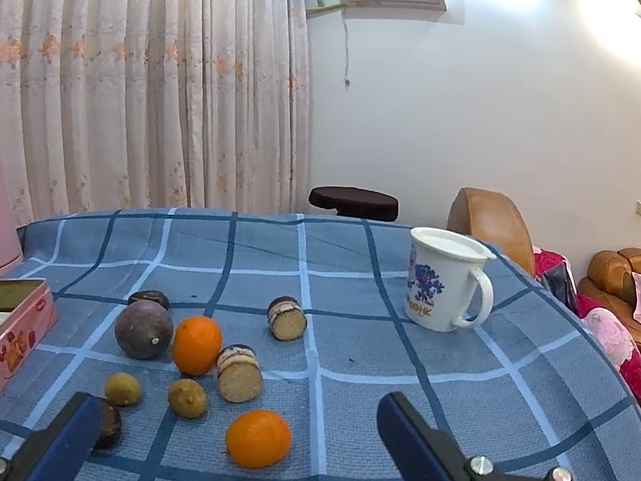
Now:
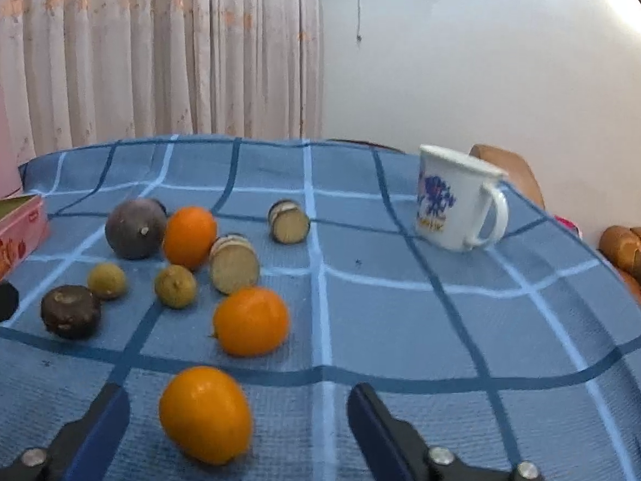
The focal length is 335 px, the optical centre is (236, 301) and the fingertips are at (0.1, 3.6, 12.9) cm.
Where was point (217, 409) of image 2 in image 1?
out of view
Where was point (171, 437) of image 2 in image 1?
out of view
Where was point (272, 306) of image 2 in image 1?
[275, 428]
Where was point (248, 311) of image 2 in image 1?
[256, 433]
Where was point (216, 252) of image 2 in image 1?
[223, 366]
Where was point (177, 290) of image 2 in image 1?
[190, 405]
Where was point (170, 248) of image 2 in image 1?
[179, 357]
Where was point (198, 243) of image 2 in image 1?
[205, 354]
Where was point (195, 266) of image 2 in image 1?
[202, 373]
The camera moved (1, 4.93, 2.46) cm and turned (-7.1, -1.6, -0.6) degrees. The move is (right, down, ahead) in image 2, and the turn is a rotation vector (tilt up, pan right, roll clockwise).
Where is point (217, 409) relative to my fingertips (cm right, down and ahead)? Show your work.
In image 1: out of view, so can't triangulate
Estimated depth ≈ 11.6 cm
Right of the camera ≈ -0.7 cm
Down from the camera ≈ 3.9 cm
From the fingertips = (right, down, depth) - fingertips = (-0.7, 3.9, 11.6) - (0.1, 3.6, 12.9) = (-0.8, 0.3, -1.3) cm
If I closed now, would that point be between the fingertips? yes
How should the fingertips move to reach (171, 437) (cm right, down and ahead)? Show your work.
In image 1: out of view, so can't triangulate
Estimated depth ≈ 12.0 cm
Right of the camera ≈ -2.5 cm
Down from the camera ≈ 5.2 cm
From the fingertips = (right, down, depth) - fingertips = (-2.5, 5.2, 12.0) - (0.1, 3.6, 12.9) = (-2.6, 1.6, -0.9) cm
If I closed now, would that point be between the fingertips? maybe
